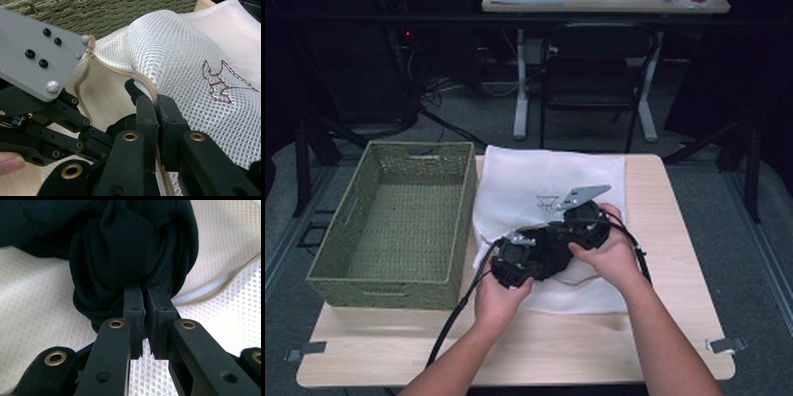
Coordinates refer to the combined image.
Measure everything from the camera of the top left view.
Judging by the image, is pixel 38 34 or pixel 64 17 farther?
pixel 64 17

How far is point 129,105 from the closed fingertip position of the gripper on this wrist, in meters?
0.12

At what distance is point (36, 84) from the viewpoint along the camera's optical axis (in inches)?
2.63

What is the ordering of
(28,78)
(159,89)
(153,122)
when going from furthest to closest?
(159,89)
(153,122)
(28,78)

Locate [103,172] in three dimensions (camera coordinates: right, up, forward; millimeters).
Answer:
(-10, -28, 66)

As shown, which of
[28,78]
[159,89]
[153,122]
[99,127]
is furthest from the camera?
[99,127]

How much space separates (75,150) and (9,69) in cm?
8.7

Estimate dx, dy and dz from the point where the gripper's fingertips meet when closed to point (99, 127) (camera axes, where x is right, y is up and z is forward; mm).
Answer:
(-52, -30, 107)

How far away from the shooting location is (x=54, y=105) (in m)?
0.14

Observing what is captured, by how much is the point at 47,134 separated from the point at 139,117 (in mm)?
62

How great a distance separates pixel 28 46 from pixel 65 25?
0.614ft

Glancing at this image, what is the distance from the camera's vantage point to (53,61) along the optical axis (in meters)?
0.08

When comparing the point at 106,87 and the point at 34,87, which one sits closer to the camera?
the point at 34,87

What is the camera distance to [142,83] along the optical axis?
152 mm

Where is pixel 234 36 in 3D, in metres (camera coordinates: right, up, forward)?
(0.201, 0.119, 0.332)

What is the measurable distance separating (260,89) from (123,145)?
11.18 inches

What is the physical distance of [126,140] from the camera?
0.09 metres

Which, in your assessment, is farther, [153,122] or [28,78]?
[153,122]

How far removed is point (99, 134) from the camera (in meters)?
0.17

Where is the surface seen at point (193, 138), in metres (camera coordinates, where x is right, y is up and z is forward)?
(0.031, -0.020, 0.085)

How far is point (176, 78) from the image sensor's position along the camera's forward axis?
0.17m

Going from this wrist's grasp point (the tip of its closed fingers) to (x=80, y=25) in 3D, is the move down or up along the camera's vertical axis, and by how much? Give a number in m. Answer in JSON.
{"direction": "up", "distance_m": 0.106}

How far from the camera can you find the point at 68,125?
0.534 ft

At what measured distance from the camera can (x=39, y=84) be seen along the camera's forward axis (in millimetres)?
68

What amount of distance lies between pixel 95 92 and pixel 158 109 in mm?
145

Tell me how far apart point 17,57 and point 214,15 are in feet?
1.31

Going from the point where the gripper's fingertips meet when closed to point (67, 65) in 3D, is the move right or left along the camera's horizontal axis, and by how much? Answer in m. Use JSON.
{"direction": "left", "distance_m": 0.042}
